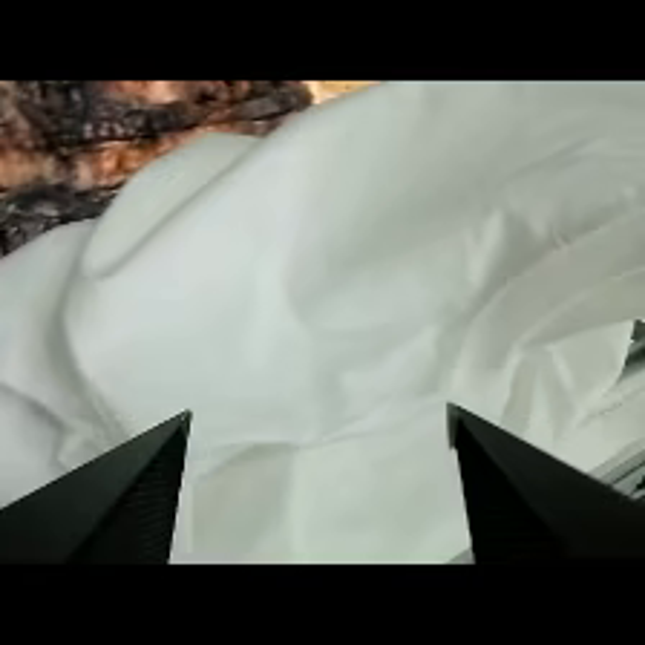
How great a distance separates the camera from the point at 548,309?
42.7 centimetres

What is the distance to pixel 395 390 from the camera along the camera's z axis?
0.396 m

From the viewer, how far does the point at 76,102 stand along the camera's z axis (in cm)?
28.7

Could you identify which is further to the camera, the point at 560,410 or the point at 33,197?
the point at 560,410

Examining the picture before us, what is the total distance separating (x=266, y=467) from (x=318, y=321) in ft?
0.262

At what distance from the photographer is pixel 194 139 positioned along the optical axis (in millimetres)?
310

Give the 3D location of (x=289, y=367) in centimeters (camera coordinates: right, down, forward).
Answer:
(-0.6, 1.6, 35.1)

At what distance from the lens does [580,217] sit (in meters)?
0.412

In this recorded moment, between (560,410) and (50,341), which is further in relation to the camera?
(560,410)

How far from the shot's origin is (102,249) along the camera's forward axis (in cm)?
29.9

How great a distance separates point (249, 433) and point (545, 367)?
232 millimetres

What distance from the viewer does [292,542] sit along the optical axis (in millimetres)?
352

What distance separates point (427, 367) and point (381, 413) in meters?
0.038

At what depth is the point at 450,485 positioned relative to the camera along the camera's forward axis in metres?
0.433

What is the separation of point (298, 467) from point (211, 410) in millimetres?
63

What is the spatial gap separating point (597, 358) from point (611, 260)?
3.19 inches

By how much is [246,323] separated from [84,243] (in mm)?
82

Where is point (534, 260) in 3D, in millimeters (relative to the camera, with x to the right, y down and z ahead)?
(138, -44, 411)

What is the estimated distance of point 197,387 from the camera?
1.073 feet

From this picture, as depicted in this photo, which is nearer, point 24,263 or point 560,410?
point 24,263

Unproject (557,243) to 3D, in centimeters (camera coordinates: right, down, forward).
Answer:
(15.2, -5.5, 41.3)
